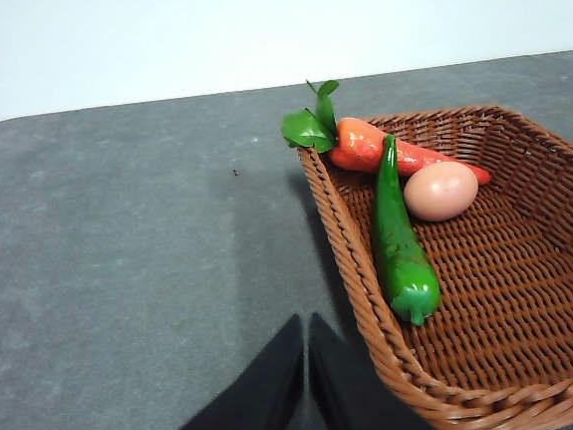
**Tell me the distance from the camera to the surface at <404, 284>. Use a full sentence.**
The estimated depth of the surface at <404, 284> from the camera is 248 millimeters.

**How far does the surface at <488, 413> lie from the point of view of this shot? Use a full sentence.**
In this image, the depth of the surface at <488, 413> is roughly 159 millimeters.

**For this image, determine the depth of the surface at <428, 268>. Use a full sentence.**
From where the picture was taken, the surface at <428, 268> is about 259 millimeters away.

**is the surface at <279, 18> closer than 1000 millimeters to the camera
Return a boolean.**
True

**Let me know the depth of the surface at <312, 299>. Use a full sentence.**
Seen from the camera, the surface at <312, 299> lies at a depth of 308 millimeters.

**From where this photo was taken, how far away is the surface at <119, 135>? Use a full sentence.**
The camera's distance to the surface at <119, 135> comes out to 603 millimeters.

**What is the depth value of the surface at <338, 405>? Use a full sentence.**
The z-distance from the camera to the surface at <338, 405> is 78 millimeters.

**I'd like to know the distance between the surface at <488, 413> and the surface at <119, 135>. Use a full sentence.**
The estimated distance from the surface at <119, 135> to the surface at <488, 413> is 558 millimeters.

